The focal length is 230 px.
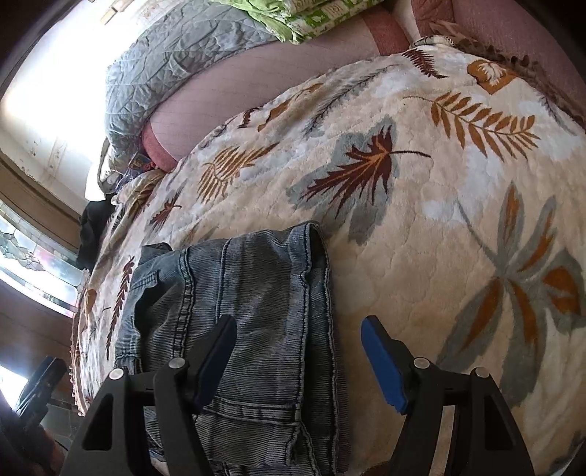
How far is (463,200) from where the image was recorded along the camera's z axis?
13.7 cm

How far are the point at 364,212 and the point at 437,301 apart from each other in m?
0.093

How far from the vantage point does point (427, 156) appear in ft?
0.552

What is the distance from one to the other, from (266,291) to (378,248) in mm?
86

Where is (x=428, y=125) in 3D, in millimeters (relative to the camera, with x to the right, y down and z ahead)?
(141, -142, 179)

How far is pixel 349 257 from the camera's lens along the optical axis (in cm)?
16.8

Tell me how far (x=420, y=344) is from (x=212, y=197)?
0.312 metres

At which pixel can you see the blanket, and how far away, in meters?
(440,220), 0.141 meters

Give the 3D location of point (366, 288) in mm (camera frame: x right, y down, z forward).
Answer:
(48, 21, 151)

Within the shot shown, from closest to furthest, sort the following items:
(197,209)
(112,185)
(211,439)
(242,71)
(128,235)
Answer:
(211,439) < (197,209) < (242,71) < (128,235) < (112,185)

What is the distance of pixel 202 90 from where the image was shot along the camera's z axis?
40.6 cm

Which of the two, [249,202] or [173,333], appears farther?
[249,202]

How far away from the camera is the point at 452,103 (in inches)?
7.00

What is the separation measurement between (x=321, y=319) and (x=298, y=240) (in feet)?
0.182

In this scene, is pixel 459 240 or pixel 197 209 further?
pixel 197 209

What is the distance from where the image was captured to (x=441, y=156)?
0.528ft

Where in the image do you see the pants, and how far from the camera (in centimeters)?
(256, 311), 14.8 centimeters

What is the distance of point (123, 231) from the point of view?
0.489 m

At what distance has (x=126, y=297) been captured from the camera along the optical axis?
13.11 inches
